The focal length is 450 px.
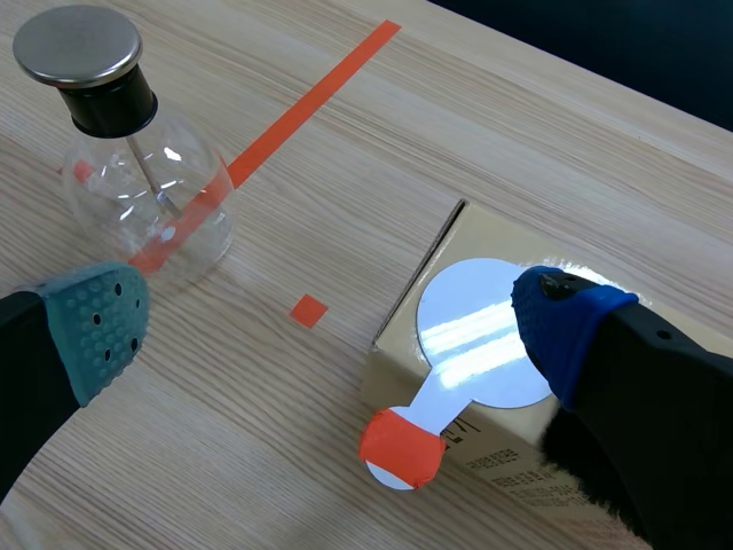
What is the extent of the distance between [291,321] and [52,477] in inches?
6.19

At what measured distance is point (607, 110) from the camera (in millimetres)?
437

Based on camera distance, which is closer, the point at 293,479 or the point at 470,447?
the point at 470,447

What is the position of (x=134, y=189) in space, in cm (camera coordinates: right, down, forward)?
(-12.7, -4.4, 23.7)

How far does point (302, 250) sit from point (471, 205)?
0.142 metres

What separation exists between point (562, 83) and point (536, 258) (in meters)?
0.319

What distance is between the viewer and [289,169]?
36.4 centimetres

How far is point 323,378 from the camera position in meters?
0.285

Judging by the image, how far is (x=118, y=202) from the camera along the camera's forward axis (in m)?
0.242

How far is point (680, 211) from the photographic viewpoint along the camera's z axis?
37.9 cm

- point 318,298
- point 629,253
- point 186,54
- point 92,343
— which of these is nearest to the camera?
point 92,343

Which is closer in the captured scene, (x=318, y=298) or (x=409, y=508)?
(x=409, y=508)

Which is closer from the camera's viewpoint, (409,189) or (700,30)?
(409,189)

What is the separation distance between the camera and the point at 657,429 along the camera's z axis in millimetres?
71

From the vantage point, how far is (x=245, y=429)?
266 millimetres

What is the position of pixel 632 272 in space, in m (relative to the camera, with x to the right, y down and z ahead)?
(0.201, 0.000, 0.345)

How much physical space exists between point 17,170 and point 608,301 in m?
0.417

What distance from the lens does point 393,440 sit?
0.566ft

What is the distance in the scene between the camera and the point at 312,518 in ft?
0.807

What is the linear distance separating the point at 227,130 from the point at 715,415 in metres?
0.387

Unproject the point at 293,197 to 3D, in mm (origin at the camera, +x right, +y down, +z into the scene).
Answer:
(-62, -59, 351)

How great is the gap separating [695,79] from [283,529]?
21.64 inches

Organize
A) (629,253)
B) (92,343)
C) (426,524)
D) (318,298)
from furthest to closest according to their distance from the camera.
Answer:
(629,253) > (318,298) > (426,524) > (92,343)
